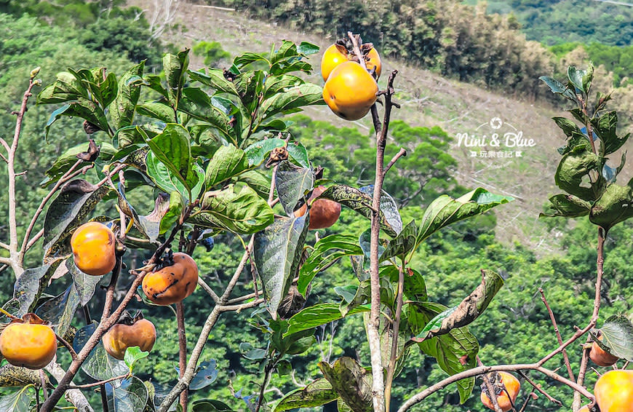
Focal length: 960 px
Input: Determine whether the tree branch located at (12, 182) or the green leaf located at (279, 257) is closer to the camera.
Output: green leaf
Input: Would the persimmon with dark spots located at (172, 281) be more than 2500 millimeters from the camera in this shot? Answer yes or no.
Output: No
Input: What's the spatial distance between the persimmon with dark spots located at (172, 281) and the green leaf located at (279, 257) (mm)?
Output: 154
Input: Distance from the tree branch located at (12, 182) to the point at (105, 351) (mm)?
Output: 364
